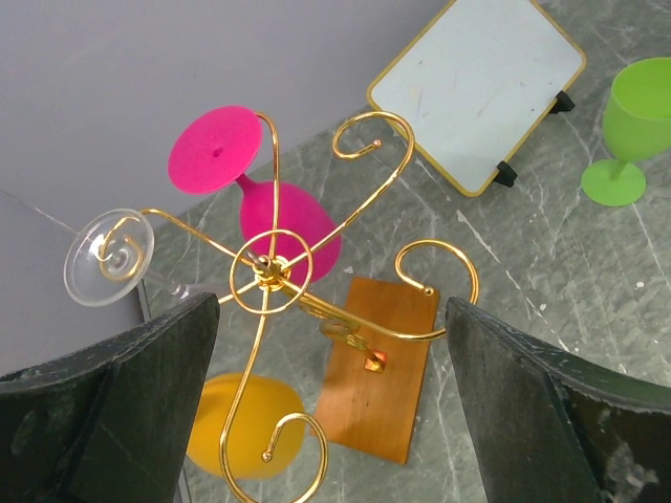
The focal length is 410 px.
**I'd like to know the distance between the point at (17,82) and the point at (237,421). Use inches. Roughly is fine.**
19

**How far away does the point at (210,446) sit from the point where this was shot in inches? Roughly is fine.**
11

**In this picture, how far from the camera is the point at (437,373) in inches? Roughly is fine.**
20

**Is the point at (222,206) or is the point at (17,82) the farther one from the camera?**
point at (222,206)

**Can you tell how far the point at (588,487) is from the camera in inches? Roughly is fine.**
3

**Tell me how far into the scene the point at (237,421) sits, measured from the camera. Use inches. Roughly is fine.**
12

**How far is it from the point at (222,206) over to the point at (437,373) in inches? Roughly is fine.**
18

